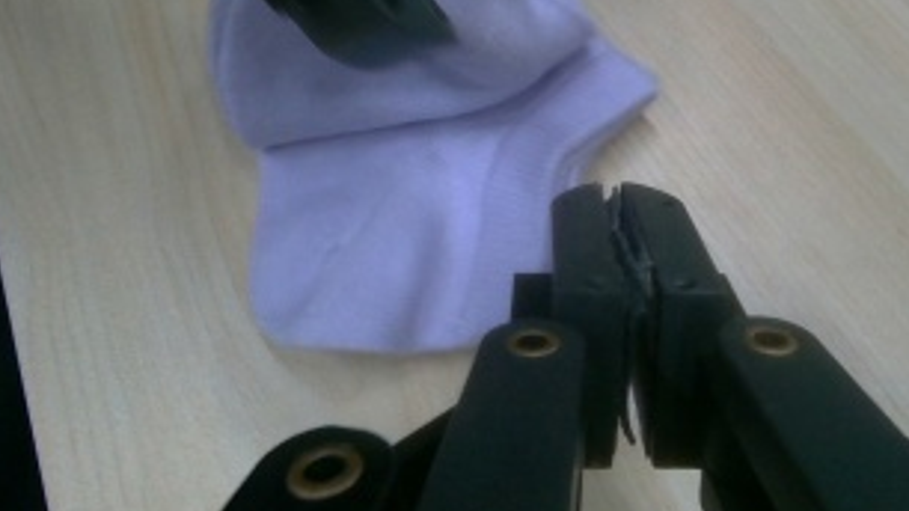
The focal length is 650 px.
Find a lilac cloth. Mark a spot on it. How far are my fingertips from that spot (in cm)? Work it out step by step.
Where the fingertips would meet: pixel (602, 230), depth ≈ 11.2 cm
Lilac cloth: pixel (423, 153), depth ≈ 13.8 cm
Forward = object depth − fingertip depth = 13.8 − 11.2 = 2.6 cm
Right of the fingertips ≈ -3.6 cm
Down from the fingertips ≈ -1.5 cm
Distance = √(forward² + right² + down²) = √(2.6² + (-3.6)² + (-1.5)²) = 4.7 cm
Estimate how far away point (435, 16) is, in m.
0.095
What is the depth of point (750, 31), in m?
0.165
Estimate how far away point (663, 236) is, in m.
0.081
